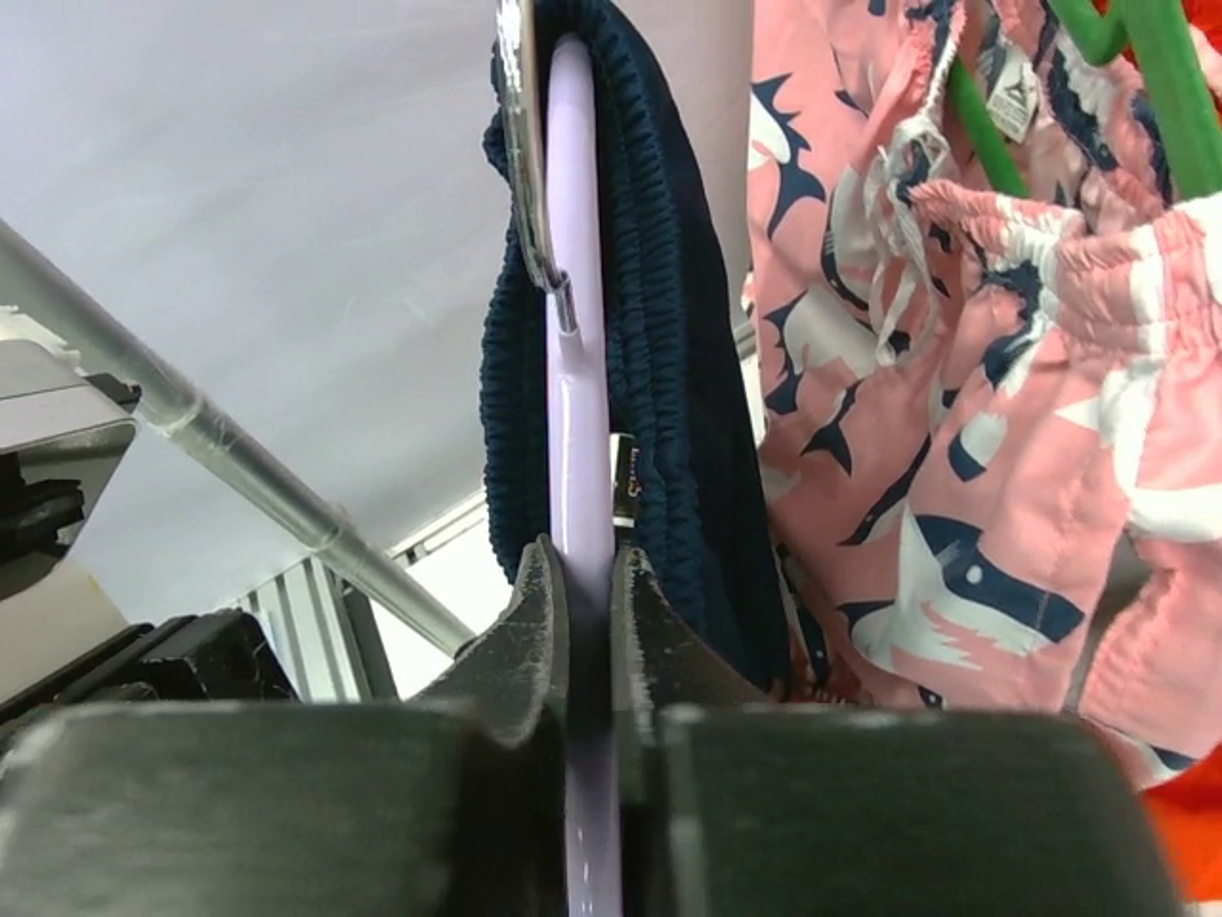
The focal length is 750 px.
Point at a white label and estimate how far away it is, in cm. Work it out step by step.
Location: (1016, 96)
Opposite edges: (1002, 130), (1028, 61)
Span in the image = √((1028 - 1002)² + (130 - 61)²) = 74 px
True span ≈ 2.2 cm
Depth = focal length · true span / span in the image = 750 · 2.2 / 74 = 22.3 cm
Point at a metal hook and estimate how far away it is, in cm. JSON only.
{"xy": [520, 90], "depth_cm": 15.2}
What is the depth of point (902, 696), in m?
0.225
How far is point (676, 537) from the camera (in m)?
0.165
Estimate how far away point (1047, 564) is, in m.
0.164
